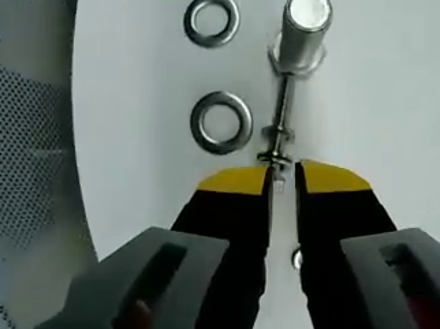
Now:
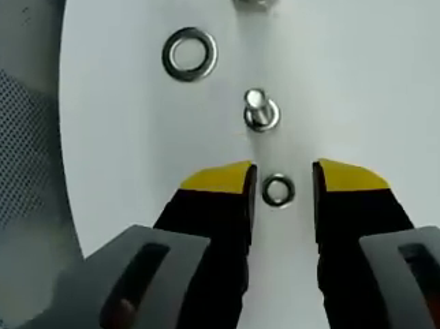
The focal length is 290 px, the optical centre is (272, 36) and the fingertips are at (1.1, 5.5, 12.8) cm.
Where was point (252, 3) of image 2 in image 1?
[291, 70]
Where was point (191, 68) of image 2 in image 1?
[225, 140]
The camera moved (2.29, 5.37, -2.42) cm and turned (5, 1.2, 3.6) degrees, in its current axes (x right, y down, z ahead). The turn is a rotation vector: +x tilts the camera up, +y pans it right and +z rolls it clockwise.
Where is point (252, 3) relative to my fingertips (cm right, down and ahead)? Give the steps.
Same point in image 1: (291, 70)
Lens distortion: small
Corrected for the turn = (291, 70) rotated by (-5, -1.2, -3.6) degrees = (288, 95)
Shift in y = 95 - 3 = 92 px
Pixels from centre = 95 - 36 = 59 px
Depth = (focal length * move down - pixels from centre * move ahead) / shift = (290 * 5.37 - 59 * (-2.42)) / 92 = (1557.3 - (-142.78)) / 92 = 1700.08 / 92 = 18.5 cm
Right of the camera = (x - centre x) * depth / focal length = (252 - 272) * 18.5 / 290 = -1.3 cm
Down from the camera = (y - centre y) * depth / focal length = (3 - 36) * 18.5 / 290 = -2.1 cm
Offset = (right, down, depth) - fingertips = (-1.3, -2.1, 18.5) - (1.1, 5.5, 12.8) = (-2.4, -7.6, 5.7) cm
Between the fingers? no
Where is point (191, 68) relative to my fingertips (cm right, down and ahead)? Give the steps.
Same point in image 1: (225, 140)
Lens distortion: small
Corrected for the turn = (225, 140) rotated by (-5, -1.2, -3.6) degrees = (225, 173)
Shift in y = 173 - 68 = 105 px
Pixels from centre = 173 - 36 = 137 px
Depth = (focal length * move down - pixels from centre * move ahead) / shift = (290 * 5.37 - 137 * (-2.42)) / 105 = (1557.3 - (-331.54)) / 105 = 1888.84 / 105 = 18.0 cm
Right of the camera = (x - centre x) * depth / focal length = (191 - 272) * 18.0 / 290 = -5.0 cm
Down from the camera = (y - centre y) * depth / focal length = (68 - 36) * 18.0 / 290 = 2.0 cm
Offset = (right, down, depth) - fingertips = (-5.0, 2.0, 18.0) - (1.1, 5.5, 12.8) = (-6.1, -3.5, 5.2) cm
Between the fingers? no
